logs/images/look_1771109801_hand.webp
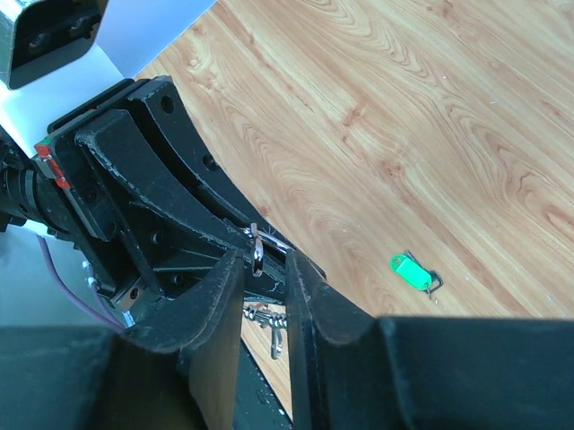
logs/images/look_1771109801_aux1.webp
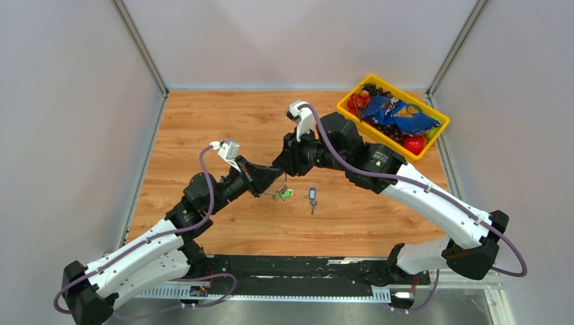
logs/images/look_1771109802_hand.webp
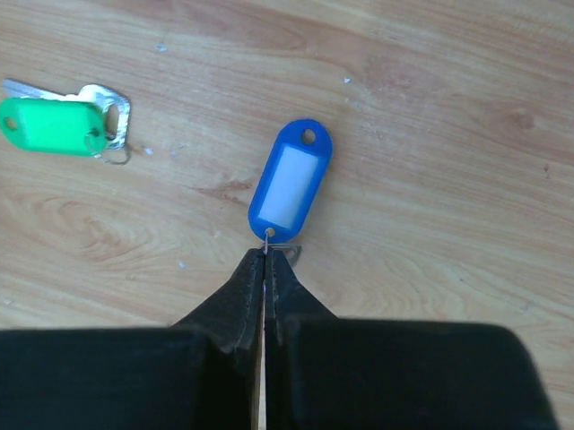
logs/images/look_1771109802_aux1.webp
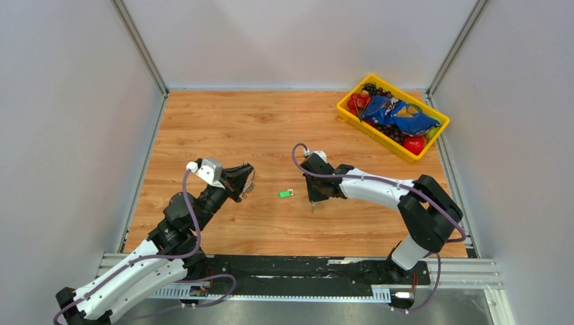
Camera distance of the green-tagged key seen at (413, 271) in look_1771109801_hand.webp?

434 millimeters

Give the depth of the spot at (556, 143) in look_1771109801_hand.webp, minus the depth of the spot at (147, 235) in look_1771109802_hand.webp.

258 millimeters

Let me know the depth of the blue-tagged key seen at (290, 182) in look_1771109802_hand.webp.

151 millimeters

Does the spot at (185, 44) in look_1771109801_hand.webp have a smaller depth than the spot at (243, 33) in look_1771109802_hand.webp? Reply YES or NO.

NO

